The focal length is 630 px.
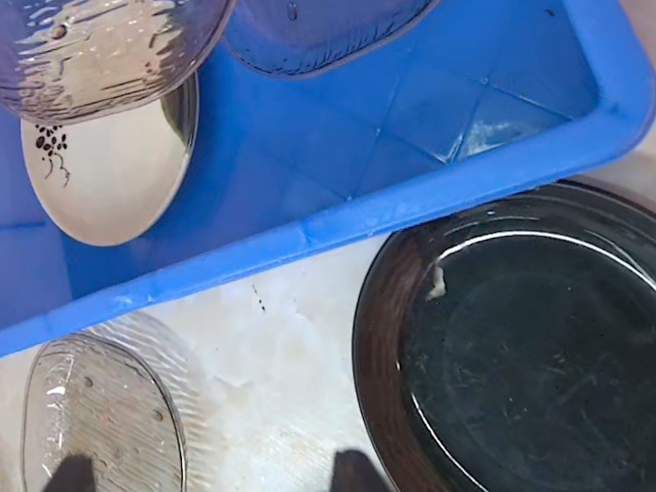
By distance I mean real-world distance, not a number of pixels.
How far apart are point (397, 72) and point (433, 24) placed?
2.6 centimetres

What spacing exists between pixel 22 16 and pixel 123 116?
0.390 feet

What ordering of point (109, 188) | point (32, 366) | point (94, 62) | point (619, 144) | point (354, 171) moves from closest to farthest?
point (619, 144)
point (94, 62)
point (354, 171)
point (109, 188)
point (32, 366)

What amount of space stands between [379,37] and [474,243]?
0.092 meters

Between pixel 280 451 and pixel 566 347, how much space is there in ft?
0.504

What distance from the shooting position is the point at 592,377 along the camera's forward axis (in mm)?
280

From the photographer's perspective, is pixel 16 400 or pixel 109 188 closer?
pixel 109 188

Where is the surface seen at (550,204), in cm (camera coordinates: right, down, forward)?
(8.2, -1.8, 26.5)

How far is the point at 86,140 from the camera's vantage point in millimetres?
387

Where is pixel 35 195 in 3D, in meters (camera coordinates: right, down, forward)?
(-0.200, -0.032, 0.405)

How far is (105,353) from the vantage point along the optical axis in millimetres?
410

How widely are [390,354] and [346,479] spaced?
216 mm

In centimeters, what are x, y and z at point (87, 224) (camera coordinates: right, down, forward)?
(-15.1, -1.3, 37.9)

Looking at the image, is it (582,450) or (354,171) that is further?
(354,171)

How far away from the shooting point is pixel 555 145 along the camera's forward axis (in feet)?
0.609

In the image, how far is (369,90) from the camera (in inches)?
12.07

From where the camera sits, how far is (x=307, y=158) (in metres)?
0.325

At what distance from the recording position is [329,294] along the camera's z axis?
33.4 centimetres

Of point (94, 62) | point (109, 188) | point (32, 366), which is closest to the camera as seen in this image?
point (94, 62)

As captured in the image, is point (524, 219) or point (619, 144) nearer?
point (619, 144)

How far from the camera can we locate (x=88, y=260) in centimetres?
40.4

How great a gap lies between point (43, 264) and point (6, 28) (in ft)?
0.590

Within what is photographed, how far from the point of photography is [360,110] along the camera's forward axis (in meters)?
0.310
